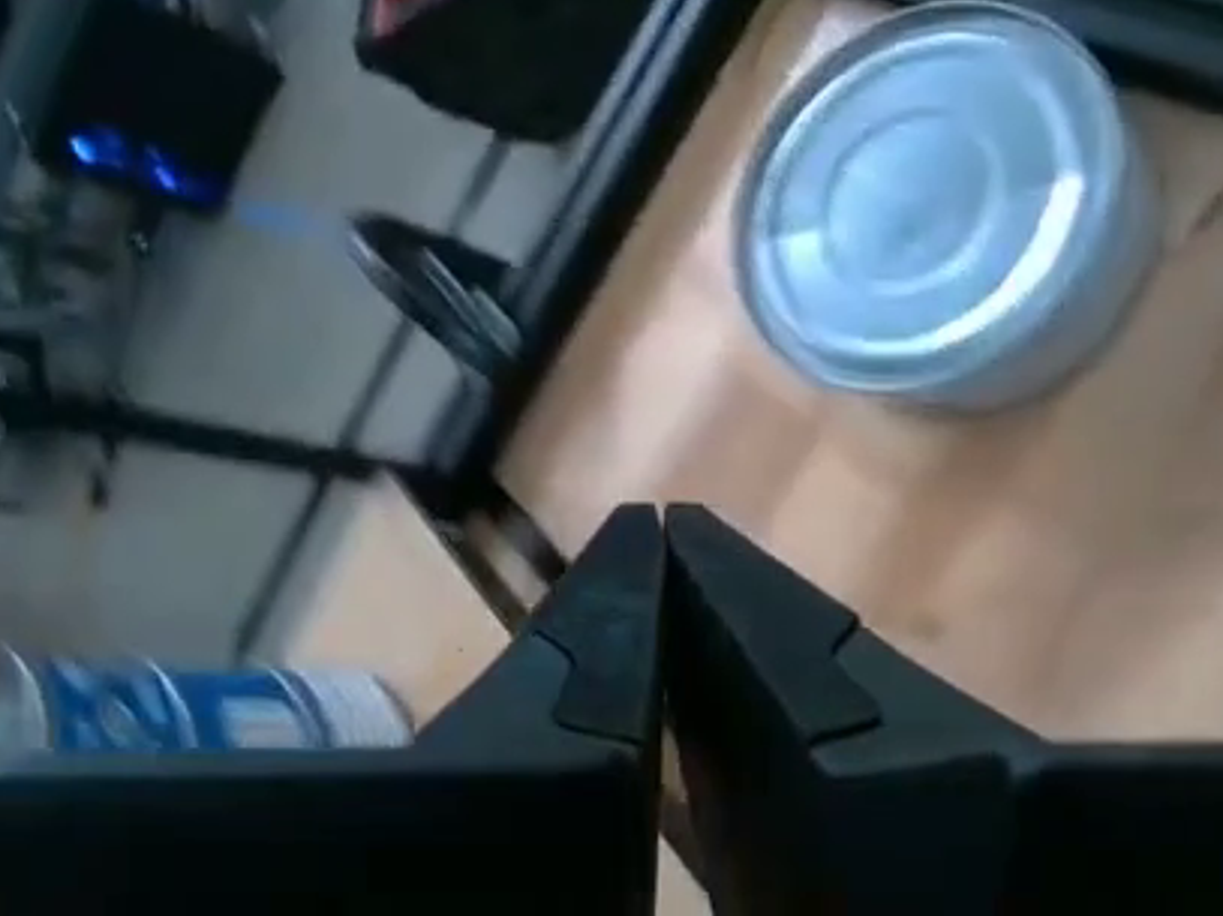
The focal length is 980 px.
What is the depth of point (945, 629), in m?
0.22
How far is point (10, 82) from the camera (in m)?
2.30
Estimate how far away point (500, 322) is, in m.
0.31
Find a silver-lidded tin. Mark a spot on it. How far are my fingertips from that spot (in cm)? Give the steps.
Where the fingertips would meet: at (671, 545), depth ≈ 10.9 cm
Silver-lidded tin: at (951, 208), depth ≈ 20.1 cm
Forward = object depth - fingertip depth = 20.1 - 10.9 = 9.2 cm
Right of the fingertips ≈ 6.7 cm
Down from the fingertips ≈ -5.4 cm
Total distance = sqrt(forward^2 + right^2 + down^2) = sqrt(9.2^2 + 6.7^2 + (-5.4)^2) = 12.6 cm
